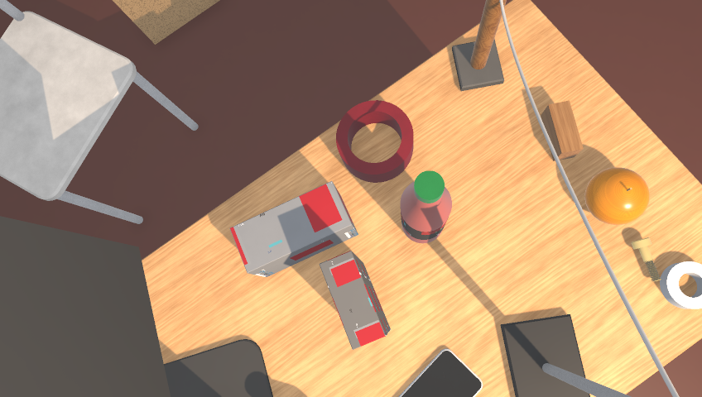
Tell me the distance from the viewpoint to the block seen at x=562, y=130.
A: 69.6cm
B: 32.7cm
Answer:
A
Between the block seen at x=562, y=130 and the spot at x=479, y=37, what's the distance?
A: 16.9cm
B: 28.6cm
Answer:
A
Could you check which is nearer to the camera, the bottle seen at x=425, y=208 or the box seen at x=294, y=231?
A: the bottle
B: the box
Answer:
A
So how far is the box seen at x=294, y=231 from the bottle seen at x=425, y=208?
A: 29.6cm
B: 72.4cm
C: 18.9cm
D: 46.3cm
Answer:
C
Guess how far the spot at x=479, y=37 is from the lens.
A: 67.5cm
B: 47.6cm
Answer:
A
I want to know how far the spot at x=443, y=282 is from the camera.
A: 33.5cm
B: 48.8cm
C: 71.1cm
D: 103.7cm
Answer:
C
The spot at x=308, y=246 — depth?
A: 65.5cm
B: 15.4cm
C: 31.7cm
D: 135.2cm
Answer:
A
